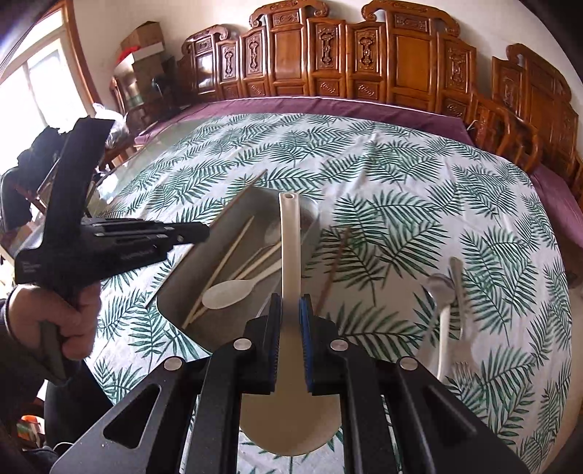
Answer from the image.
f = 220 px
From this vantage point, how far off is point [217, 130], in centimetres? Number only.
61.6
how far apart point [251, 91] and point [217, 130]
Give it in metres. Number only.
0.879
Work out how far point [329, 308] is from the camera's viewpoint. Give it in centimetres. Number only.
24.1
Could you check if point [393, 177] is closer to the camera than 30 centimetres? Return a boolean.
False
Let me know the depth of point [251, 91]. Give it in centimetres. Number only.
120.6
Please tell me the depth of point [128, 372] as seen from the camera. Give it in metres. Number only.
0.208
